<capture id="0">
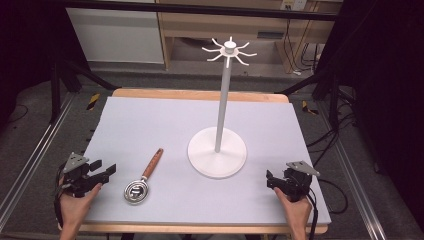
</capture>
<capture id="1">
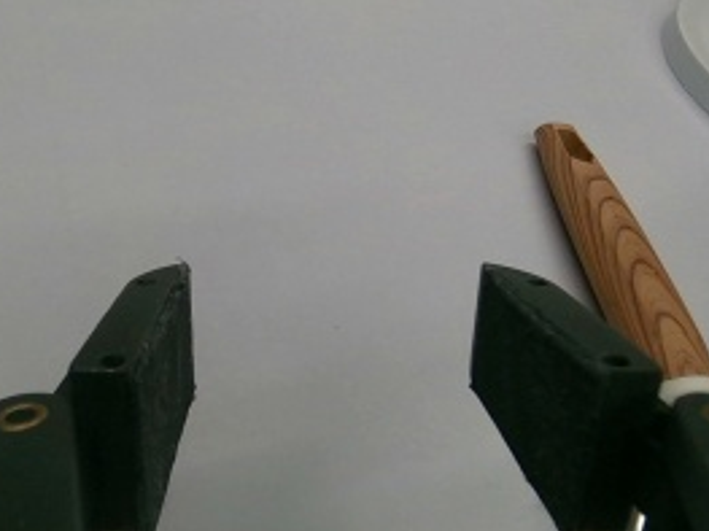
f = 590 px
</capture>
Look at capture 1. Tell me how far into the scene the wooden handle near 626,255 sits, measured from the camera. roughly 0.177 m
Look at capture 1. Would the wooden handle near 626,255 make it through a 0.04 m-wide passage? yes
